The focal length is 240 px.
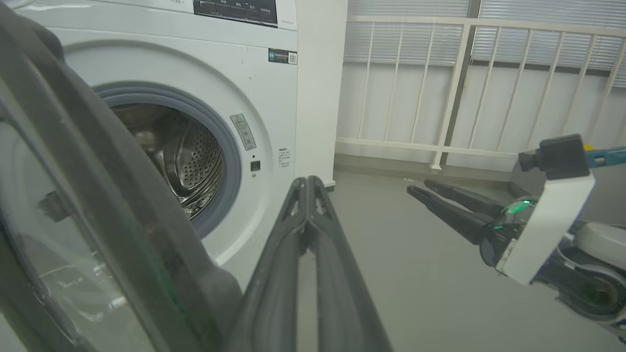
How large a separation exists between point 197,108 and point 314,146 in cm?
93.4

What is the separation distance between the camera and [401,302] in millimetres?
756

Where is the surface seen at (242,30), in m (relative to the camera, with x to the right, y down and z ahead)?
(-0.124, -0.246, 0.429)

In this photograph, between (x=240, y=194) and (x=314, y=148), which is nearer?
(x=240, y=194)

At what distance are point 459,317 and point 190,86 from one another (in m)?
0.940

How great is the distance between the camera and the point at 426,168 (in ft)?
5.292

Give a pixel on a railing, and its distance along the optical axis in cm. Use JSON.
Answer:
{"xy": [464, 74], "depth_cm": 132.1}

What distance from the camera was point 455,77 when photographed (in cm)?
133.6

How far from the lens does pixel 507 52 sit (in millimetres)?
1248

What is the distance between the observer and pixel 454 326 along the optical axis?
2.238 feet

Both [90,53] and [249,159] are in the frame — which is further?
[249,159]

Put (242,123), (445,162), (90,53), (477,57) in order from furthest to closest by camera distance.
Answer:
(445,162) → (477,57) → (242,123) → (90,53)

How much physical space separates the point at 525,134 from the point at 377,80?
0.926 meters

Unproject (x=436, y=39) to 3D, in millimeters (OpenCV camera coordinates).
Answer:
(687, -702, 1305)

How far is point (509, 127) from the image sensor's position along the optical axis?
1.390 metres

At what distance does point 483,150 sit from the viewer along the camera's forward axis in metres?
1.476

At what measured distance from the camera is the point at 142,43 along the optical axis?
36.4 cm

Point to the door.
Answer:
(98,206)

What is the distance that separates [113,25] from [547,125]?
1.913 meters
